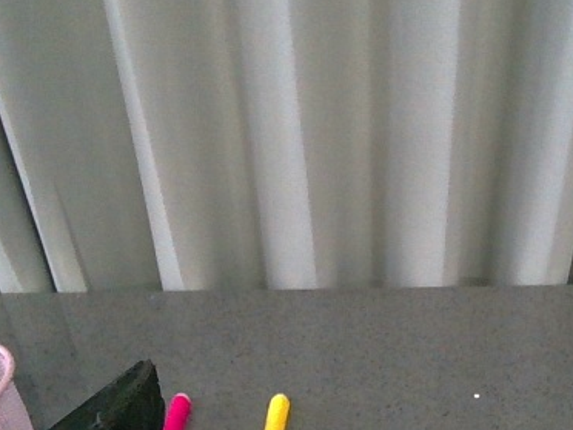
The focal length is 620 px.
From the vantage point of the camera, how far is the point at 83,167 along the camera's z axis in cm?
66.1

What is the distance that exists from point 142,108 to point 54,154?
0.12 m

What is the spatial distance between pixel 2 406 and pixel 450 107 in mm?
423

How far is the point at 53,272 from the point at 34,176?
0.12 m

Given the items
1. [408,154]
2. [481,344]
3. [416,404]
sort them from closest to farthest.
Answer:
[416,404]
[481,344]
[408,154]

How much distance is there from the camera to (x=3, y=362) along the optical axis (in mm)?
411

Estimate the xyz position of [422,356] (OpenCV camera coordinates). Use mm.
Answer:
(124, 129, 545)

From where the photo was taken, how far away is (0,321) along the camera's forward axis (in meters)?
0.66

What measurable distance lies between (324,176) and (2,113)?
0.984ft

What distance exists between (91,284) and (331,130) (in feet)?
1.08

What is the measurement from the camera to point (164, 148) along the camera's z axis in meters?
0.60

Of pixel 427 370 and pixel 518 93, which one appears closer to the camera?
pixel 427 370

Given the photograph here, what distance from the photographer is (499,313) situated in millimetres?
595

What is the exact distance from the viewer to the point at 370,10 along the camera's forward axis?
57.6 centimetres

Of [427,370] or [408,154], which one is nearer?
[427,370]

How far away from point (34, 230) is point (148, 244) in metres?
0.12

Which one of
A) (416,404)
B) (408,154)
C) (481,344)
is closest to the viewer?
(416,404)

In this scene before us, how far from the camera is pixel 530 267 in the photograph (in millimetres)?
633

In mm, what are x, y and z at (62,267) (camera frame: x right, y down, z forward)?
(-240, 57, 688)

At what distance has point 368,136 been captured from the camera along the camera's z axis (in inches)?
25.03

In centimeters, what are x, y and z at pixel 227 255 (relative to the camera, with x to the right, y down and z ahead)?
(-6.6, 4.7, 71.5)

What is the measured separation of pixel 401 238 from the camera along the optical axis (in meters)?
0.66
